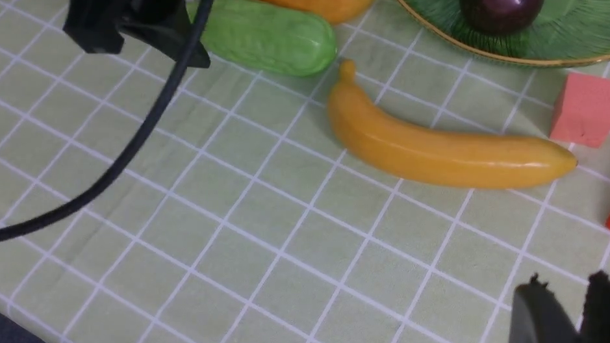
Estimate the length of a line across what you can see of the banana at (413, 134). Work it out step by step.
Real size ≈ 16.0 cm
Opposite edges: (329, 100), (538, 185)
Apparent size = √((538 − 329)² + (185 − 100)²) = 226 px
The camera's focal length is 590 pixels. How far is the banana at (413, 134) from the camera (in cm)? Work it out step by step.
Depth = focal length × real size / apparent size = 590 × 16.0 / 226 = 41.8 cm
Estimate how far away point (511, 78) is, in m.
0.465
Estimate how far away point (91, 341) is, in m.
0.388
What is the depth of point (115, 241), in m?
0.419
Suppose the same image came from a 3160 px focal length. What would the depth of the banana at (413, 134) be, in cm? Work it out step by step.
Depth = focal length × real size / apparent size = 3160 × 16.0 / 226 = 223.7 cm
